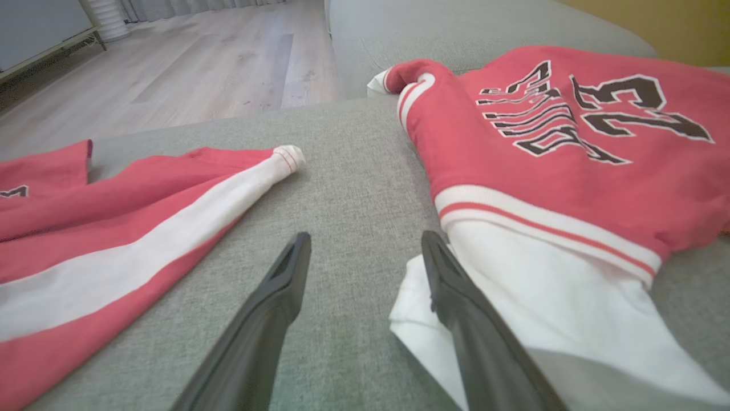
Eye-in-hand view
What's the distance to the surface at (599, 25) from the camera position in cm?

~51.0 centimeters.

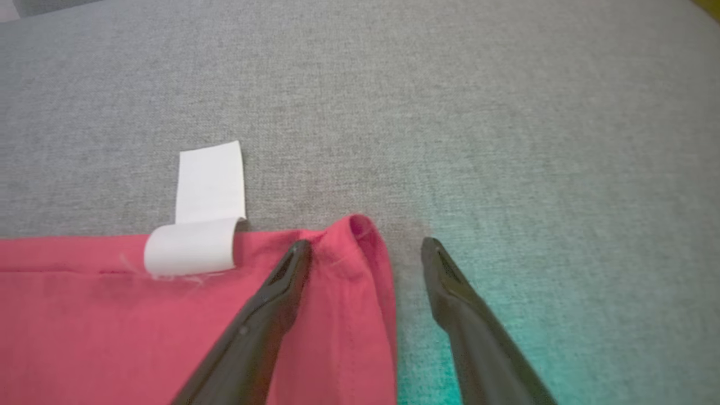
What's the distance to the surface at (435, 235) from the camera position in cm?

~10.3 centimeters.

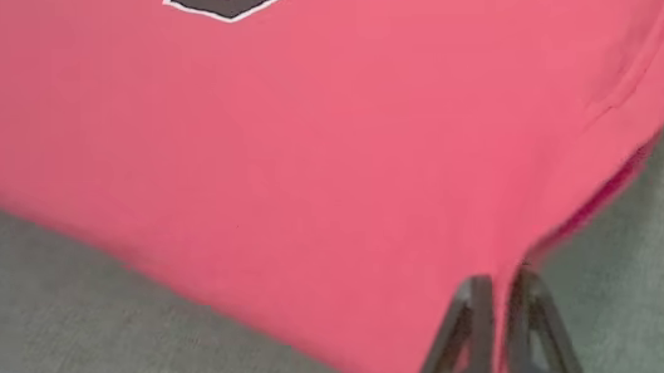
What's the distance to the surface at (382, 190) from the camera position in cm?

~19.6 centimeters.

